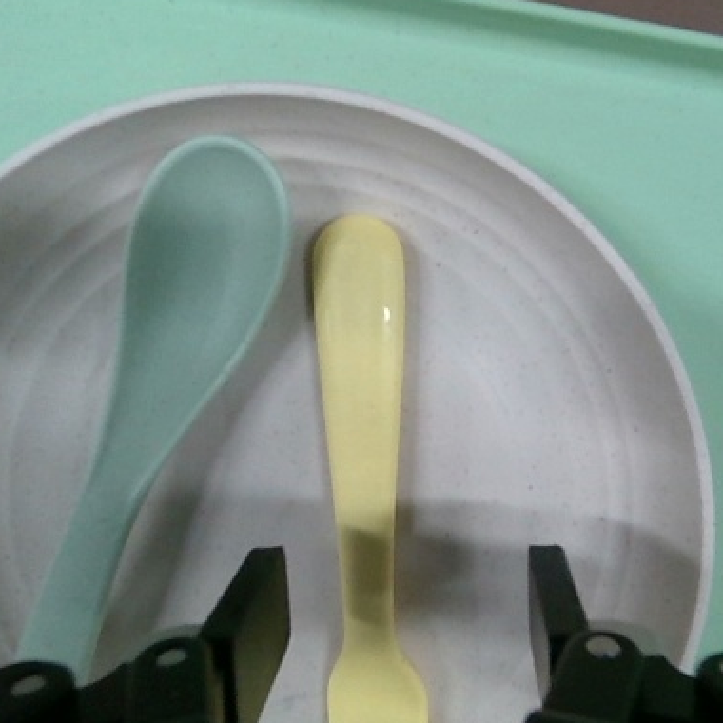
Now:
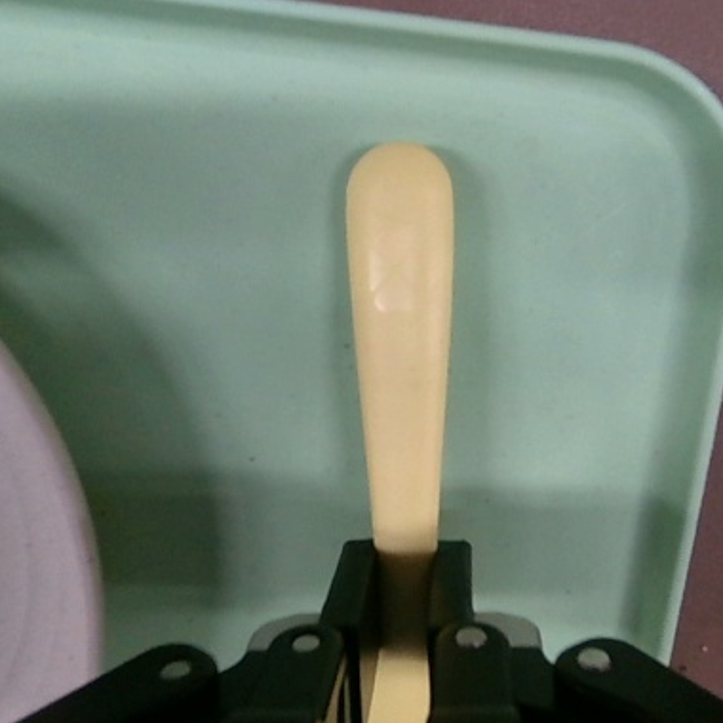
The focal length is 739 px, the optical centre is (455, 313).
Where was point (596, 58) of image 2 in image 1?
out of view
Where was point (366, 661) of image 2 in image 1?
on the gripper
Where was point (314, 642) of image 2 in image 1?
on the gripper
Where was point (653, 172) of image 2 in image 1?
out of view
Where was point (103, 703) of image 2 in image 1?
on the gripper
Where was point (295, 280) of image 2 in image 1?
out of view
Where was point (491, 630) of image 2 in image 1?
on the gripper
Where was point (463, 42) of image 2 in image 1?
out of view
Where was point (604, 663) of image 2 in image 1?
on the gripper
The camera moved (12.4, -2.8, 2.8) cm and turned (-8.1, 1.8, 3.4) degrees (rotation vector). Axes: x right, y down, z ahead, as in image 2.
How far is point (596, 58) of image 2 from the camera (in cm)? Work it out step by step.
In image 1: out of view, so can't triangulate
Depth by eye ≈ 14.9 cm
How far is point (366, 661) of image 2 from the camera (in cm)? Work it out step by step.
In image 1: it moves with the camera, so can't triangulate
Depth by eye ≈ 13.5 cm
